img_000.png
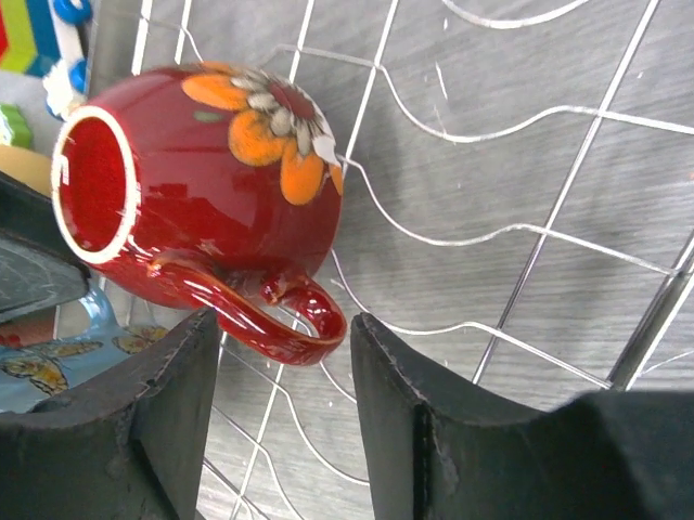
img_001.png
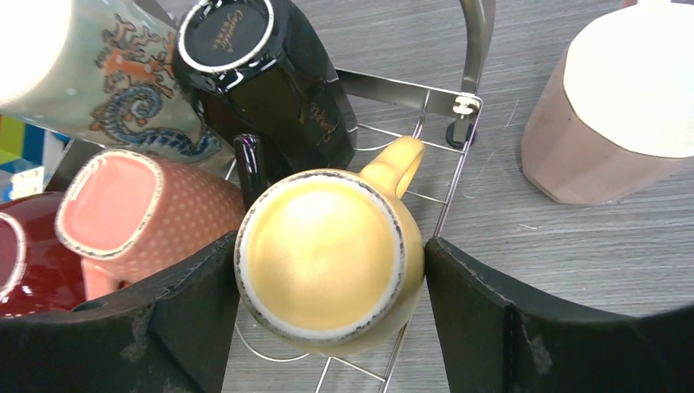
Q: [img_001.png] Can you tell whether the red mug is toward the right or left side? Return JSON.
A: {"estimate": "left"}
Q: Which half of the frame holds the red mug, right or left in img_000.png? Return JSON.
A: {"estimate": "left"}
